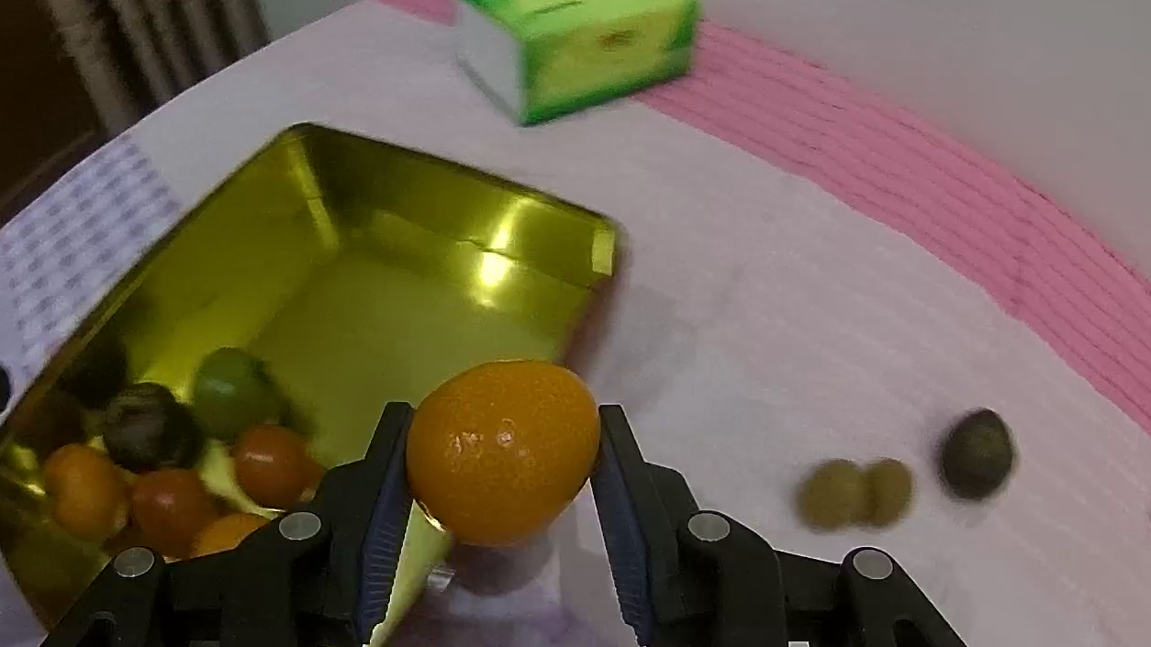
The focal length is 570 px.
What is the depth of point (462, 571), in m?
0.17
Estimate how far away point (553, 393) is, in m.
0.10
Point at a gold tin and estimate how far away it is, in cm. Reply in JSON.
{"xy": [573, 239], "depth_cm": 21.7}
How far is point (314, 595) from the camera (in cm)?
6.5
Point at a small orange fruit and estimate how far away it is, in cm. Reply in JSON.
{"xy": [504, 463], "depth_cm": 9.3}
